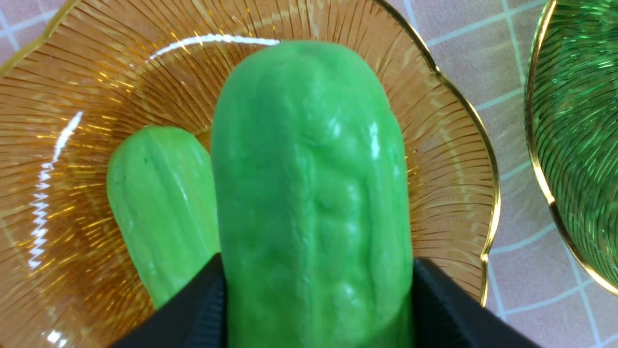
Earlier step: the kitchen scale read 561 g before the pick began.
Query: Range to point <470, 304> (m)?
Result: 0.089
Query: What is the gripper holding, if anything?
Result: A green, ridged vegetable-like object
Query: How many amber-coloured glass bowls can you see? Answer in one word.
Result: One
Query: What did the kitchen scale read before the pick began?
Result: The kitchen scale read 561 g.
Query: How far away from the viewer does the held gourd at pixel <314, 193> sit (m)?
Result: 0.089
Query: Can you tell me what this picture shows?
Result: A gripper holds a shiny green vegetable-like object above an amber glass bowl with another green object in it, with part of a green glass bowl at the right on a checked surface.
